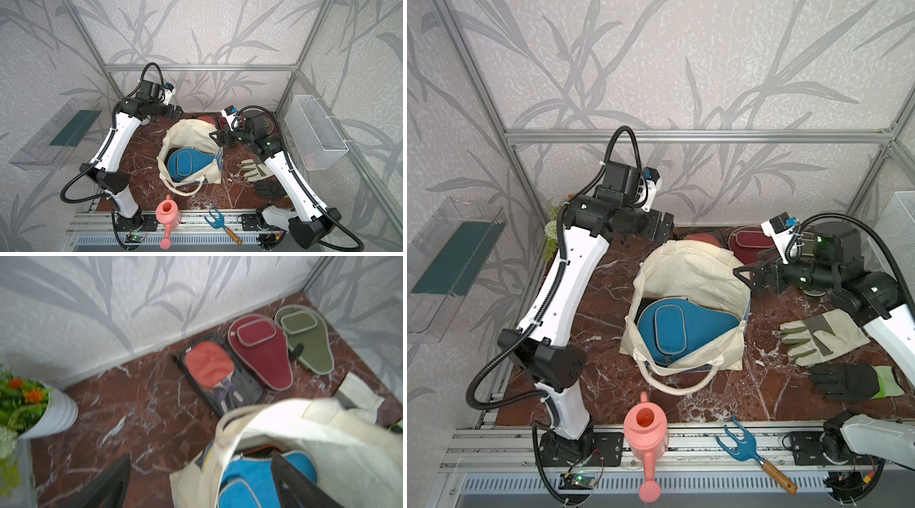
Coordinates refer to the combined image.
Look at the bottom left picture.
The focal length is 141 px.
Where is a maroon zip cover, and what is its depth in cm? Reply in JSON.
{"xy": [264, 358], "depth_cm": 47.5}
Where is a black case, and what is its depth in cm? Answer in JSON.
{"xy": [246, 386], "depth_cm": 44.9}
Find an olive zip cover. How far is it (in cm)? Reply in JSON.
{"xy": [309, 344], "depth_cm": 52.5}
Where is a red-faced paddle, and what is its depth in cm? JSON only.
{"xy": [208, 363], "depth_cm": 47.4}
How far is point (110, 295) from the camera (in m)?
0.330
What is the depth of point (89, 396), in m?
0.443
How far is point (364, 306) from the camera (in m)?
0.520
